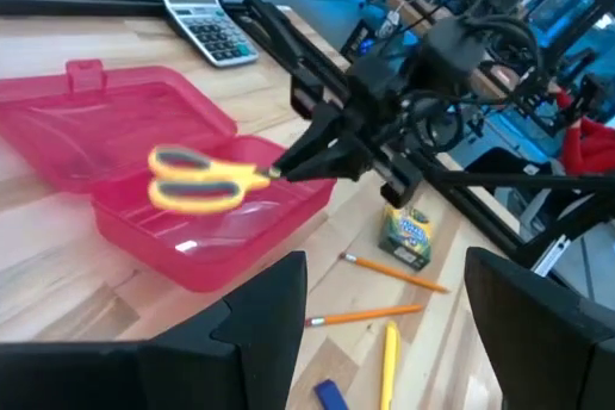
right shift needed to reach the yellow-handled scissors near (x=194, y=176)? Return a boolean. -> false
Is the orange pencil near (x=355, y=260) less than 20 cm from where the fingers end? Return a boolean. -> false
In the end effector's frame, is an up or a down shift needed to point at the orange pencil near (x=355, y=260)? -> down
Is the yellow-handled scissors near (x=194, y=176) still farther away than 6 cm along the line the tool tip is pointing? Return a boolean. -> true
